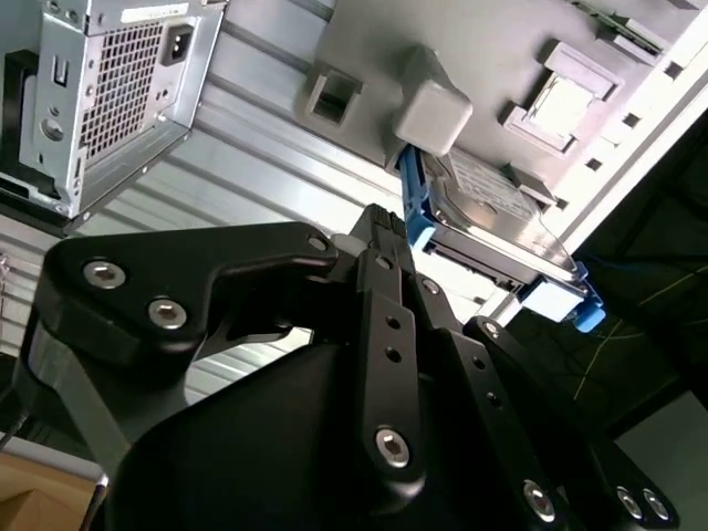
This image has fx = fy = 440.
dist the surface at 425,25 to the surface at 224,23?
Answer:
roughly 14.4 cm
Camera-to-surface at 224,23 range?
Answer:
roughly 31.3 cm
Camera-to-surface at 172,329 range?
Answer:
roughly 7.0 cm
What's the depth of the surface at 425,25 in this frame?
Answer:
roughly 30.2 cm
How far are the surface at 172,329 and the surface at 618,89 from each other?
Answer:
roughly 34.5 cm
distance from the surface at 427,405 to the surface at 596,243?
Answer:
roughly 140.1 cm
Checking: how far is the surface at 618,89 from my camera right now?
Answer:
roughly 30.4 cm
